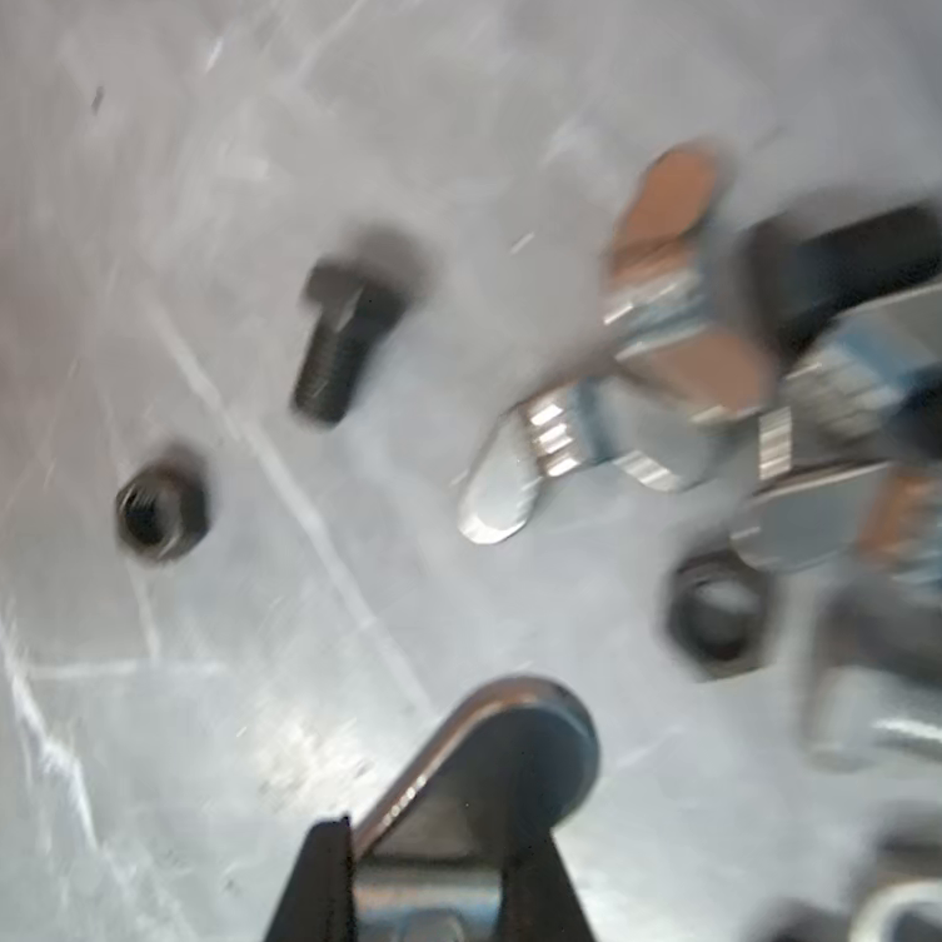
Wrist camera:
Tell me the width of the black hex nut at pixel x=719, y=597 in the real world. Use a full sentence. The black hex nut at pixel x=719, y=597 is roughly 0.019m across.
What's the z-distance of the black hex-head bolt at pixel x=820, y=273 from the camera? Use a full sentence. The camera sees the black hex-head bolt at pixel x=820, y=273 at a depth of 0.150m.
